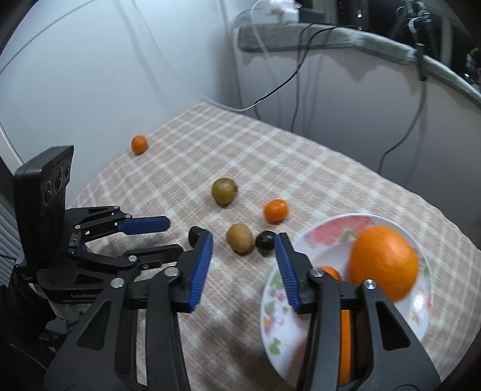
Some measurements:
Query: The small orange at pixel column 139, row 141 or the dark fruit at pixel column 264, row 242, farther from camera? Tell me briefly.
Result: The small orange, by depth.
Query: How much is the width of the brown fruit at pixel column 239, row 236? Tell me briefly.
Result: Maybe 2.6 centimeters.
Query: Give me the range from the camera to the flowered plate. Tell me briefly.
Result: Approximately 15.9 centimeters.
